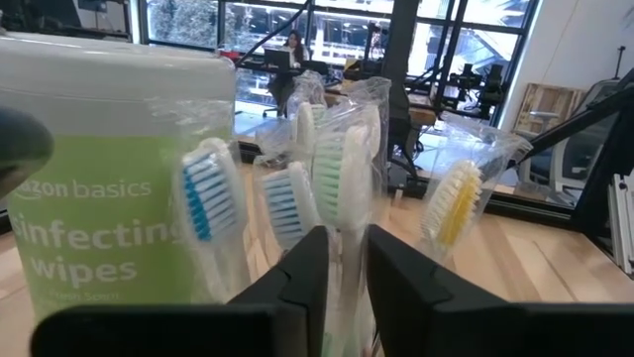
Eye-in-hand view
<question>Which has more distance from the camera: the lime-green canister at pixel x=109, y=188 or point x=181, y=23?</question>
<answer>point x=181, y=23</answer>
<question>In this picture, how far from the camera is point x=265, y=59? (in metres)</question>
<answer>3.880</answer>
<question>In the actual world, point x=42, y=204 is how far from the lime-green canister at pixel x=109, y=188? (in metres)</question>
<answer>0.027</answer>
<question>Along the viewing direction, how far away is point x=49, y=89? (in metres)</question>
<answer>0.111</answer>
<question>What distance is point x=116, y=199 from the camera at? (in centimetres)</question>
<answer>12.8</answer>
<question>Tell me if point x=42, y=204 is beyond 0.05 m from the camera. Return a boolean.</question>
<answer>true</answer>
